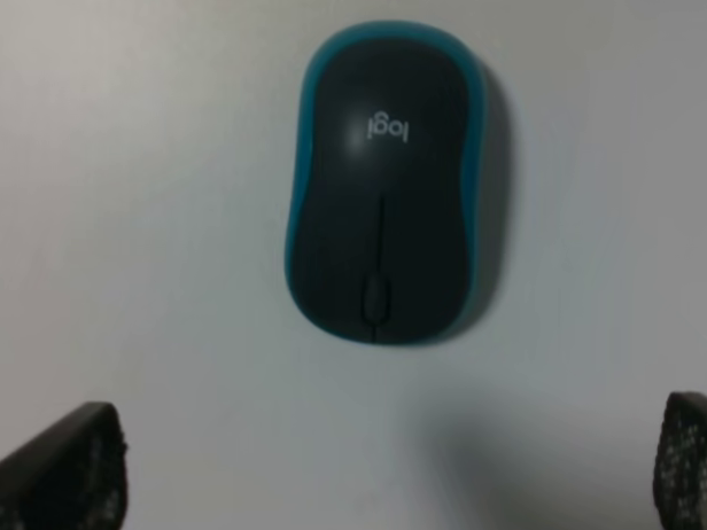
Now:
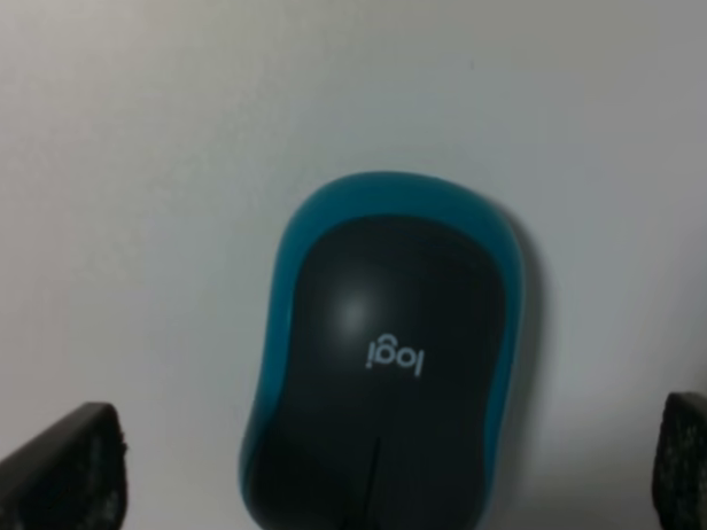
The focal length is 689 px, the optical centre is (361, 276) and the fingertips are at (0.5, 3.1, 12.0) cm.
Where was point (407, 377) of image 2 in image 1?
[398, 143]
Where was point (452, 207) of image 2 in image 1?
[425, 32]
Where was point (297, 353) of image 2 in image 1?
[318, 143]
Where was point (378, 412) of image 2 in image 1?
[379, 173]
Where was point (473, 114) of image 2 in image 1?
out of view
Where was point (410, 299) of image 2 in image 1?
[395, 86]
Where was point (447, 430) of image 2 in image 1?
[431, 184]
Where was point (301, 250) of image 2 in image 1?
[316, 73]
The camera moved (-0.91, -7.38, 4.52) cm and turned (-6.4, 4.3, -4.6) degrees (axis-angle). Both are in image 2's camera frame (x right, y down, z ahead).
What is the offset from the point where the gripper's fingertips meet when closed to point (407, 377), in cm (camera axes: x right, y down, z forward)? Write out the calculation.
Match in image 1: (398, 143)
Lens distortion: small
Without the rotation = (398, 143) rotated by (6.4, -4.3, 4.6) degrees = (361, 63)
Parallax in y = 63 - 377 = -314 px
Pixels from centre = 63 - 276 = -213 px
Depth = (focal length · move down - pixels from centre · move ahead) / parallax = (689 · (-7.38) - (-213) · 4.52) / (-314) = (-5084.82 - (-962.76)) / (-314) = -4122.06 / (-314) = 13.1 cm
Right of the camera = (x - centre x) · depth / focal length = (407 - 361) · 13.1 / 689 = 0.9 cm
Down from the camera = (y - centre y) · depth / focal length = (377 - 276) · 13.1 / 689 = 1.9 cm
Offset = (right, down, depth) - fingertips = (0.9, 1.9, 13.1) - (0.5, 3.1, 12.0) = (0.4, -1.2, 1.1) cm
If I closed now, would that point be between the fingertips? maybe
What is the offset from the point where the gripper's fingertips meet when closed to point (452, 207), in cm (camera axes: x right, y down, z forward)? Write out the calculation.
Match in image 1: (425, 32)
Lens distortion: small
Without the rotation = (425, 32) rotated by (6.4, -4.3, 4.6) degrees = (398, -53)
Parallax in y = -53 - 207 = -260 px
Pixels from centre = -53 - 276 = -329 px
Depth = (focal length · move down - pixels from centre · move ahead) / parallax = (689 · (-7.38) - (-329) · 4.52) / (-260) = (-5084.82 - (-1487.08)) / (-260) = -3597.74 / (-260) = 13.8 cm
Right of the camera = (x - centre x) · depth / focal length = (452 - 361) · 13.8 / 689 = 1.8 cm
Down from the camera = (y - centre y) · depth / focal length = (207 - 276) · 13.8 / 689 = -1.4 cm
Offset = (right, down, depth) - fingertips = (1.8, -1.4, 13.8) - (0.5, 3.1, 12.0) = (1.3, -4.5, 1.8) cm
If I closed now, would that point be between the fingertips? no
